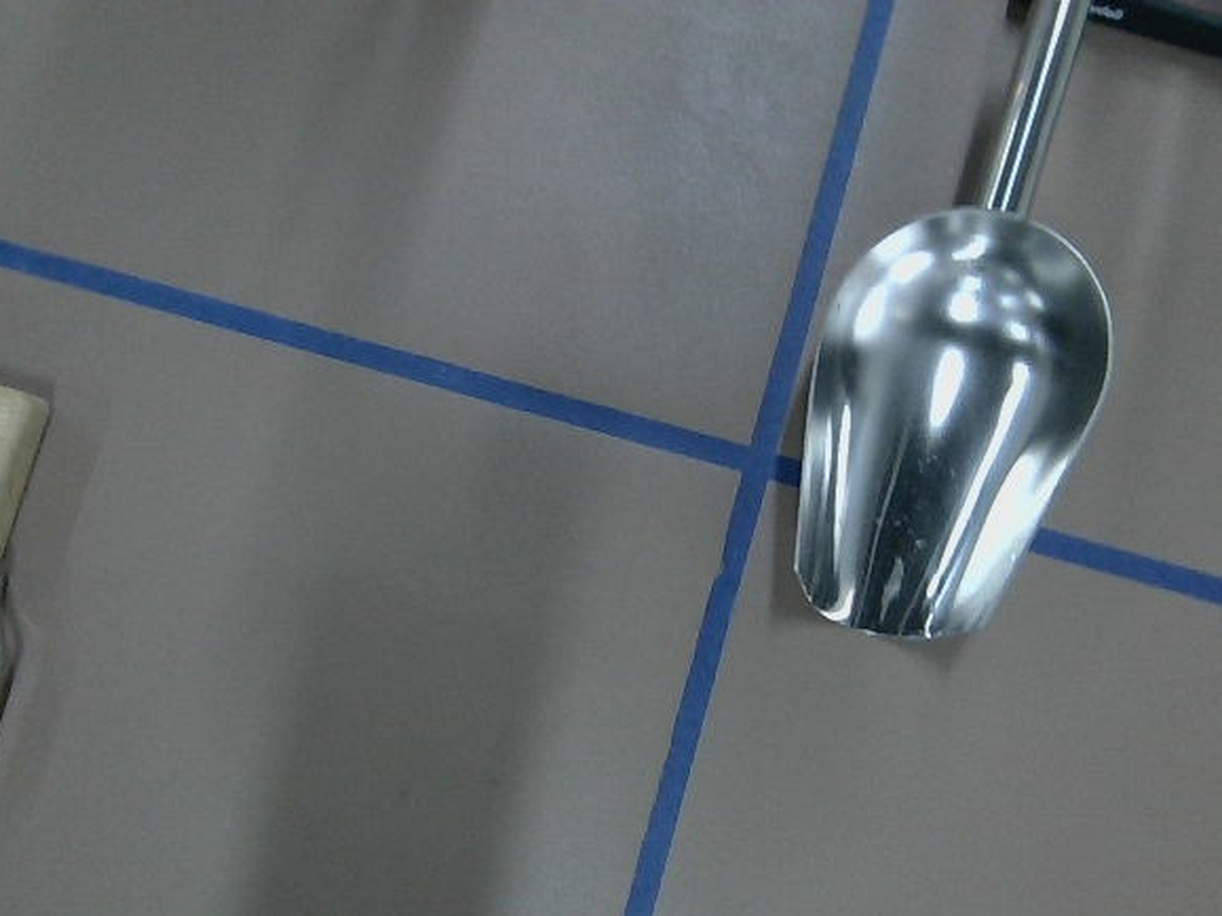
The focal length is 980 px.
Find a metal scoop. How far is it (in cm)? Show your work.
Position in the image: (961, 370)
Edge pixels: (860, 264), (1105, 378)
Size in pixels = sqrt((1105 - 860)**2 + (378 - 264)**2) = 270 px
True size ~ 9.4 cm
Depth = focal length * true size / size in pixels = 980 * 9.4 / 270 = 34.1 cm
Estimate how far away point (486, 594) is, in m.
0.362
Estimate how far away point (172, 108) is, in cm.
37.8
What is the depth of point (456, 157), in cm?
37.7
